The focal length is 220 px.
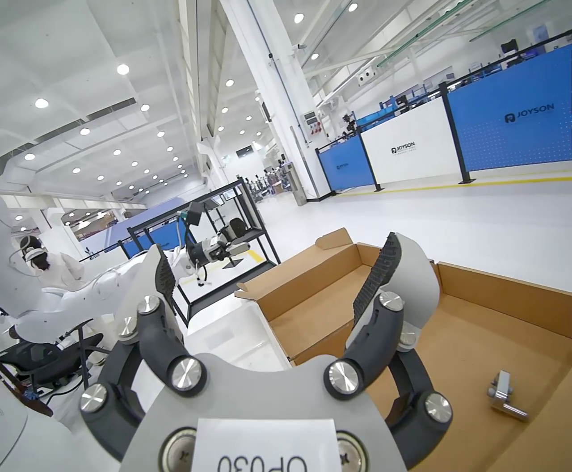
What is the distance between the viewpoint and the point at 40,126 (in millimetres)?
3342

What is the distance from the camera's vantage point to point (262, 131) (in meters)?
5.67

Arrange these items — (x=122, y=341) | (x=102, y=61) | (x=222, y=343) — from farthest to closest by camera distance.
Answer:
1. (x=102, y=61)
2. (x=222, y=343)
3. (x=122, y=341)

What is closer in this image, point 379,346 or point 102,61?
point 379,346

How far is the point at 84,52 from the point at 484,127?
17.170 feet

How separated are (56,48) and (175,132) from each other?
3.29m

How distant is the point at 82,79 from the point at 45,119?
941mm

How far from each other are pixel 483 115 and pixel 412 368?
133.11 inches

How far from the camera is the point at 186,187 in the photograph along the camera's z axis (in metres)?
5.84

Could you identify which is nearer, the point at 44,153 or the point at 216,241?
the point at 216,241

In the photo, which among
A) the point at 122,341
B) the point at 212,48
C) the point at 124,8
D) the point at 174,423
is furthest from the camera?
the point at 212,48

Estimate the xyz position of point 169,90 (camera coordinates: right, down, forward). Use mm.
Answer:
(-2201, -2974, 4384)

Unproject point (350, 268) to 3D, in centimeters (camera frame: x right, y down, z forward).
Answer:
(20.0, 9.7, 58.5)

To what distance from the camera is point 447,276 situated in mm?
371

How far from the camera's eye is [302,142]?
142.49 inches

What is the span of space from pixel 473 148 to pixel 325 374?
350.1cm

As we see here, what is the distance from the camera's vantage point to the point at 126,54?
10.427 ft

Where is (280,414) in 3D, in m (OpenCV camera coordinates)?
(0.001, 0.046, 0.054)

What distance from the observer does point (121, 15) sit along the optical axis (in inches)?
102.68

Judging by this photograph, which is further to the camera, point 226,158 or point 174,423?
point 226,158

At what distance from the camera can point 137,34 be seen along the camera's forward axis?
117.39 inches

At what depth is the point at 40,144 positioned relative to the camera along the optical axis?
11.981 ft

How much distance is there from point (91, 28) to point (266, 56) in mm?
2349
